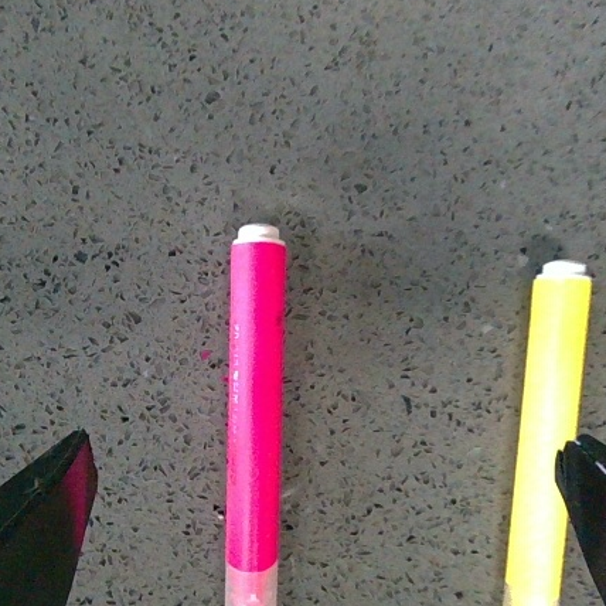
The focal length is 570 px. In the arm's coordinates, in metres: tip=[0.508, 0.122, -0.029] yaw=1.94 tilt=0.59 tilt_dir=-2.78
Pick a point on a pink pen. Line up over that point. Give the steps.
Pink pen: pixel (259, 252)
Spot straight below the gripper: (295, 415)
Offset right in the image ≈ -0.011 m
Offset up in the image ≈ 0.044 m
Image right, in the arm's axes = (cos(yaw), sin(yaw)) = (cos(1.94), sin(1.94)) = (-0.361, 0.933)
Image up, in the arm's axes = (-sin(yaw), cos(yaw)) = (-0.933, -0.361)
Move = offset right * image right + offset up * image up = -0.011 * (-0.361, 0.933) + 0.044 * (-0.933, -0.361) = (-0.037, -0.026) m
Target = tip + move = (0.508, 0.122) + (-0.037, -0.026) = (0.471, 0.096) m
Length of the move = sqrt((-0.037)^2 + (-0.026)^2) = 0.045 m
Lined up before moving (within 0.02 m)? 0.045 >= 0.02, so no
